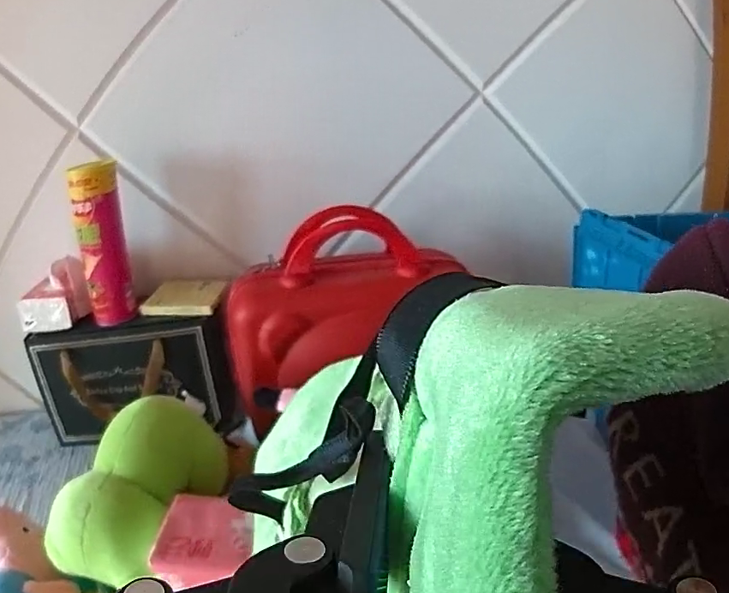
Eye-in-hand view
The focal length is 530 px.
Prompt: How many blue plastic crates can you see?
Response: Just one

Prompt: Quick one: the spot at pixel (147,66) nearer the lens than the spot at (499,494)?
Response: No.

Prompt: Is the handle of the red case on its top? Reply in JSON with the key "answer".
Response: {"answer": "yes"}

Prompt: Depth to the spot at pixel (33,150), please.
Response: The spot at pixel (33,150) sits about 0.646 meters away.

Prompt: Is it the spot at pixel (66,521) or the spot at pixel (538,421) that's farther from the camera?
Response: My answer is the spot at pixel (66,521).

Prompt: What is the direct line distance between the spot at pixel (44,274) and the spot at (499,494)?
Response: approx 0.835 meters

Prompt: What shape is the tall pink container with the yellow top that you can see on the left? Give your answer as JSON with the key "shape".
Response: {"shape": "cylinder"}

